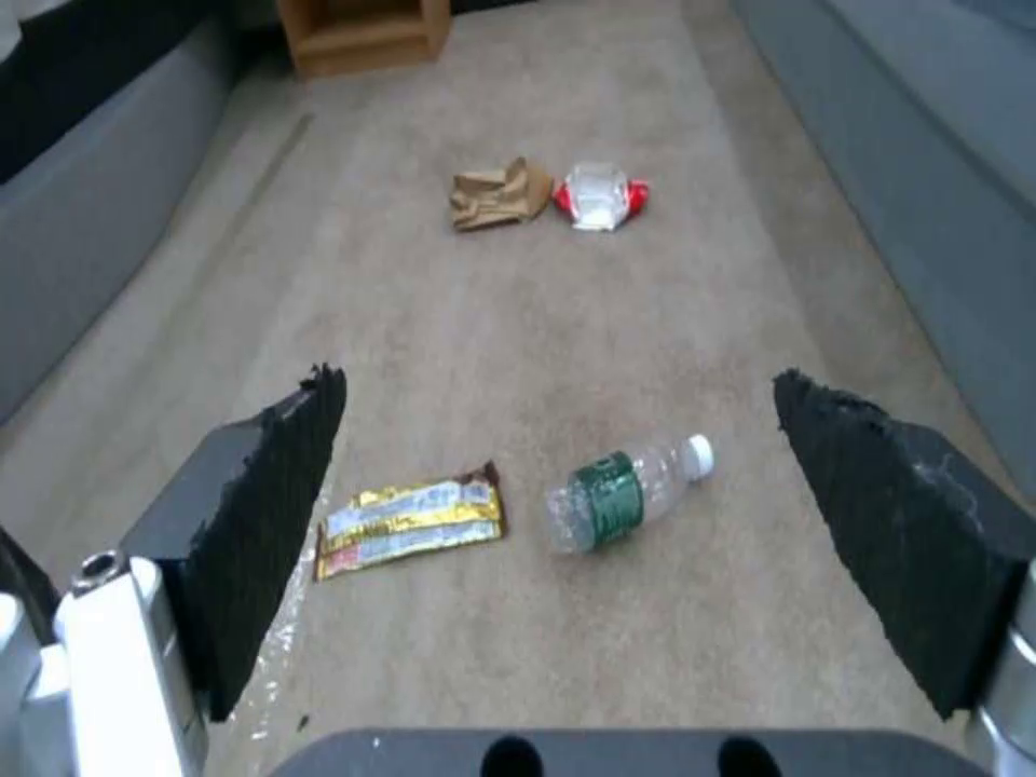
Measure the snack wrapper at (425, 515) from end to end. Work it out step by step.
True size ≈ 19.8 cm
Opposite edges: (318, 541), (499, 498)
Size in the image = √((499 - 318)² + (541 - 498)²) = 186 px
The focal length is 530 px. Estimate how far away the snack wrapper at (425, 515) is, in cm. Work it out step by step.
Depth = focal length · true size / size in the image = 530 · 19.8 / 186 = 56.4 cm
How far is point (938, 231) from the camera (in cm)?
57.5
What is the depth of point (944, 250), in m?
0.565
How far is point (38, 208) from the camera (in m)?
0.774
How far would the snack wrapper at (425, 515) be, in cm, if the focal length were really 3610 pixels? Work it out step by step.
Depth = focal length · true size / size in the image = 3610 · 19.8 / 186 = 384.3 cm
